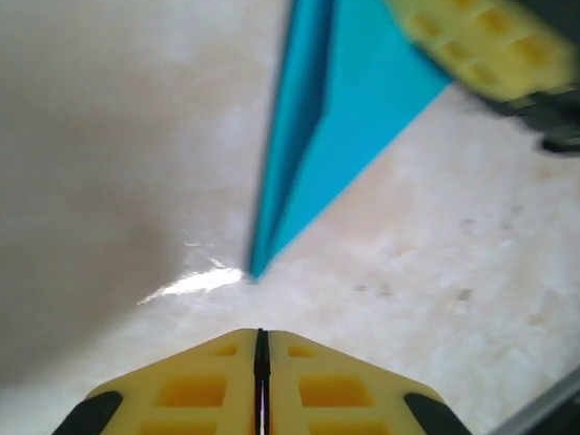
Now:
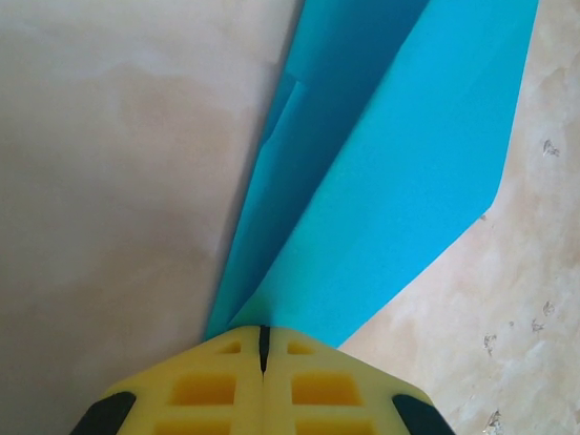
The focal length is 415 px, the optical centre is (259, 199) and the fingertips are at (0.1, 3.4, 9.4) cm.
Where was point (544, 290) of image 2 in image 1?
[515, 194]
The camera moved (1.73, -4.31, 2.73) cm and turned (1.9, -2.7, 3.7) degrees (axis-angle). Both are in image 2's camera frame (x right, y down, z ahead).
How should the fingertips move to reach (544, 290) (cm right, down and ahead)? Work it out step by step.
In image 1: (515, 194)
Lens distortion: small
Corrected for the turn = (515, 194) rotated by (-1.9, 2.7, -3.7) degrees = (542, 190)
Parallax in y = 190 - 290 = -100 px
Pixels from centre = 190 - 199 = -9 px
Depth = (focal length * move down - pixels from centre * move ahead) / parallax = (415 * (-4.31) - (-9) * 2.73) / (-100) = (-1788.65 - (-24.57)) / (-100) = -1764.08 / (-100) = 17.6 cm
Right of the camera ≈ 12.2 cm
Down from the camera ≈ 4.0 cm
Offset = (right, down, depth) - fingertips = (12.2, 4.0, 17.6) - (0.1, 3.4, 9.4) = (12.1, 0.6, 8.2) cm
If I closed now, would that point be between the fingertips? no
